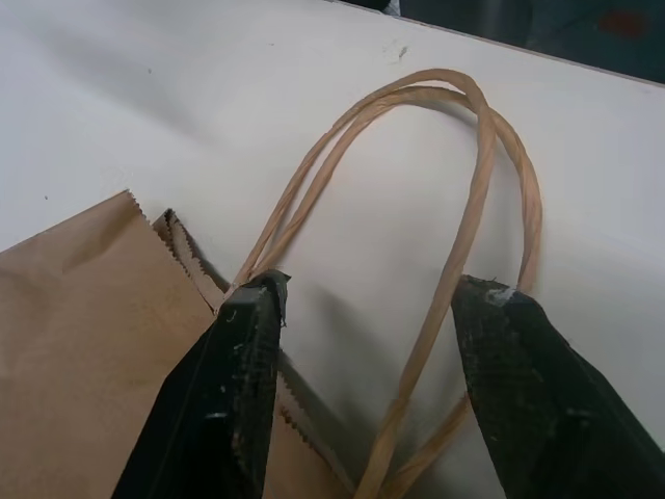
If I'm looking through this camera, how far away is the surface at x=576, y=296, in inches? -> 3.8
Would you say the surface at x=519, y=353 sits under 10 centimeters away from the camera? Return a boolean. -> True
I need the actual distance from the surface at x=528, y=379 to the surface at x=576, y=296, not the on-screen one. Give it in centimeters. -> 4.1
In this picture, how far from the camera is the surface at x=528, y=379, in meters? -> 0.066
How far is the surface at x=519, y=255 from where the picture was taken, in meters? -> 0.104
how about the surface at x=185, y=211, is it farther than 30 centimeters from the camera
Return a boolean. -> False
